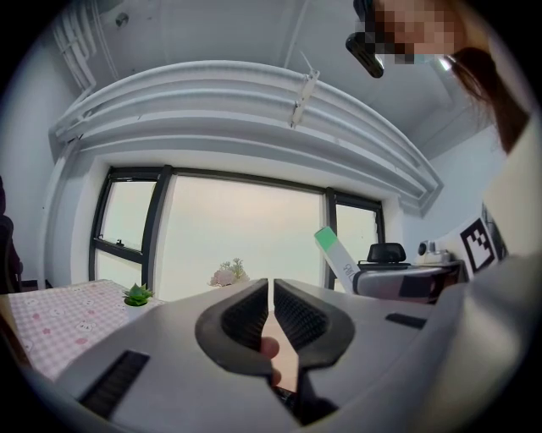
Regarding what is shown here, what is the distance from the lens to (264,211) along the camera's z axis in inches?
47.50

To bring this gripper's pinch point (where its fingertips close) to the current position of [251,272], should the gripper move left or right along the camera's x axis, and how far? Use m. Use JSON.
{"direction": "left", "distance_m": 0.179}

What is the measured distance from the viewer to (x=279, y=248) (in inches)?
45.71

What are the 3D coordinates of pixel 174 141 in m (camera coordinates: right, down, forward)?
(-0.820, -0.628, 0.834)

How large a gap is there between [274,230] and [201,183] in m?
0.852

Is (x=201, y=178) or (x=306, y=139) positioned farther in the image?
(x=201, y=178)

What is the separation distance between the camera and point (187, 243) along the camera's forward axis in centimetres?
101.2

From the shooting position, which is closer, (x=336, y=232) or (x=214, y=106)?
(x=214, y=106)

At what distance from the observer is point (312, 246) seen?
48.36 inches

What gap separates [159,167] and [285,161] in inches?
50.05

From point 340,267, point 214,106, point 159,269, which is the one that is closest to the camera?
point 340,267

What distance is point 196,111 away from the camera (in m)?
0.724

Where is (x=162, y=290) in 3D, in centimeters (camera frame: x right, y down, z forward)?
(-101.3, 69.7, 87.1)

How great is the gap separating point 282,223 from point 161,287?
131.6 cm

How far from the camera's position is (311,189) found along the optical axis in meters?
1.313

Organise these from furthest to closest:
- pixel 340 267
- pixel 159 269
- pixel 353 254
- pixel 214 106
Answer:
1. pixel 353 254
2. pixel 159 269
3. pixel 214 106
4. pixel 340 267

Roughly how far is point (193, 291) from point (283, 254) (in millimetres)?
889

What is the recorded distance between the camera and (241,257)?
107.9cm

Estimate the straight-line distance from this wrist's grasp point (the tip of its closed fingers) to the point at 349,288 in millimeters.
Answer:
77

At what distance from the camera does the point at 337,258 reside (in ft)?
0.415

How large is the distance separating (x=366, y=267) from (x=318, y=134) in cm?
124.3

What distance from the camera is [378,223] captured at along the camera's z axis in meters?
1.449

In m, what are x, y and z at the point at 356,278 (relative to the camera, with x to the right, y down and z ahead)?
(0.084, 0.063, 0.106)

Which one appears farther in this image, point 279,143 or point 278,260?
point 278,260

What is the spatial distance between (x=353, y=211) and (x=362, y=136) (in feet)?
2.800

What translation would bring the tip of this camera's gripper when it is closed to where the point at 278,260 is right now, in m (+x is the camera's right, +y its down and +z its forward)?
(0.055, 0.355, 1.027)

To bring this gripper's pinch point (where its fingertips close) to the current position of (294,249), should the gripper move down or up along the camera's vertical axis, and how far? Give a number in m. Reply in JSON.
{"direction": "down", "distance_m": 0.265}
